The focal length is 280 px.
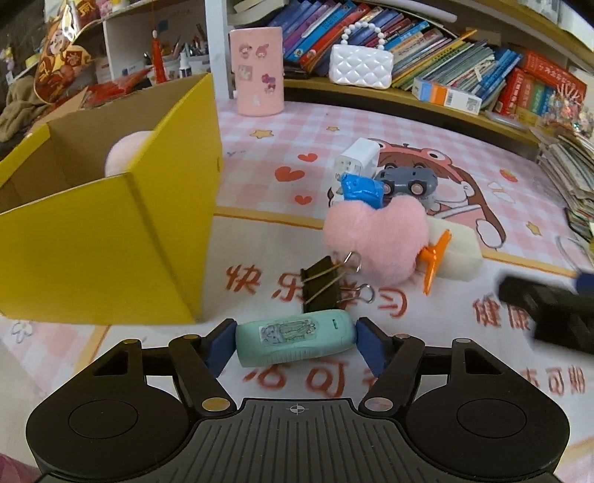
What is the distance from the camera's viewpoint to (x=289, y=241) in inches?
9.18

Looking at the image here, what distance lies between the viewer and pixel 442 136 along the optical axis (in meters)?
0.423

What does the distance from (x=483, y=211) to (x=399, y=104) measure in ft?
1.093

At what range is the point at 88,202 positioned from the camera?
93 millimetres

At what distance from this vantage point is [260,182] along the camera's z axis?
29.2 cm

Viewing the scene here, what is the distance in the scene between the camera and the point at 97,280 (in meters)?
0.130

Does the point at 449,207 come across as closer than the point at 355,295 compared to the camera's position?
No

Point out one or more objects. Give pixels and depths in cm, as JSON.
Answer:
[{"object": "yellow box", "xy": [111, 230], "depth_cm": 10.7}, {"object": "white pearl-handled purse", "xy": [360, 65], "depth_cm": 43.5}, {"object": "mint green case", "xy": [295, 341], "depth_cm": 13.2}, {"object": "pink cylinder holder", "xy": [256, 71], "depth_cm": 37.3}]

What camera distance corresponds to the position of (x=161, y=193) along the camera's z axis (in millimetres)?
123

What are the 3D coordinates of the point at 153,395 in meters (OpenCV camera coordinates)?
(-0.038, 0.037, 0.059)

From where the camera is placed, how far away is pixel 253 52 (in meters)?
0.349

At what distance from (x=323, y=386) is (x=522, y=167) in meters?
0.539

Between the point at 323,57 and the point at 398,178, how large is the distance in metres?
0.431

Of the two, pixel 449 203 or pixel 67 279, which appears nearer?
pixel 67 279

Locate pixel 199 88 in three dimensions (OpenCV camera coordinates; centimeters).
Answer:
(-8.4, -14.2, 19.3)

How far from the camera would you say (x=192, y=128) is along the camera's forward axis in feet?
0.581

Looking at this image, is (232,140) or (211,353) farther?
(232,140)

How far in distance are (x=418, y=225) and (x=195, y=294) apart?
0.155 metres
